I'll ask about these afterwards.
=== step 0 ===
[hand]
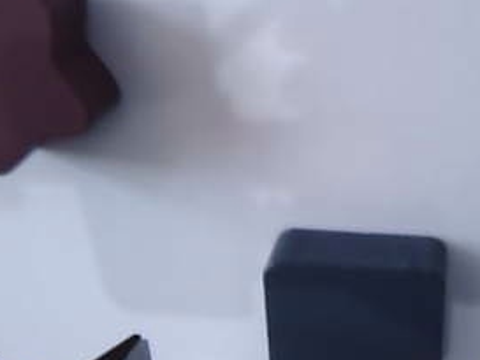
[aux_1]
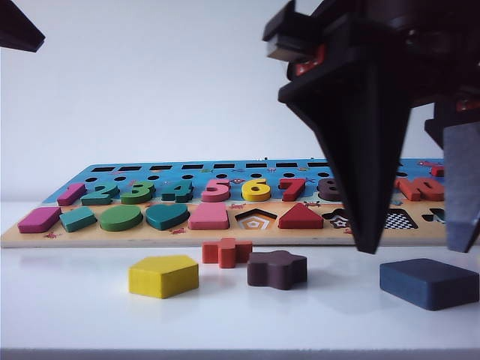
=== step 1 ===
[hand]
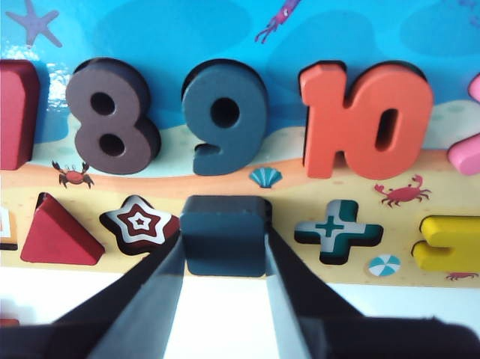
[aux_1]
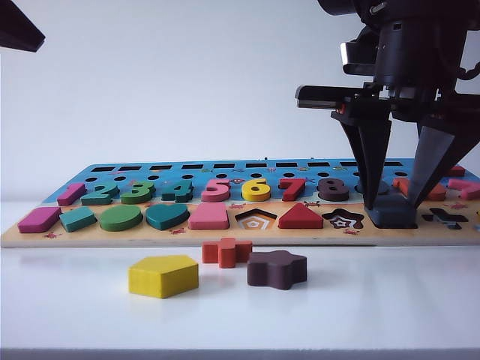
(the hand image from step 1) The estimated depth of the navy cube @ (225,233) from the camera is 12.0cm.
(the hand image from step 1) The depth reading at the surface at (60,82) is 11.7cm.
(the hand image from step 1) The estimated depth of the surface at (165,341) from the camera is 10.1cm.
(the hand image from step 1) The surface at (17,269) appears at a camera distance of 17.8cm.
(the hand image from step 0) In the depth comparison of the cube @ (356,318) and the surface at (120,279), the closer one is the cube @ (356,318).
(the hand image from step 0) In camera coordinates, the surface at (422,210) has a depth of 13.7cm.
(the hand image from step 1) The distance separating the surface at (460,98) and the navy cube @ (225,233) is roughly 8.9cm.
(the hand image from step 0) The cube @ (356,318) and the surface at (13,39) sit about 6.8cm from each other.
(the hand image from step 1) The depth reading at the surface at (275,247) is 10.4cm.
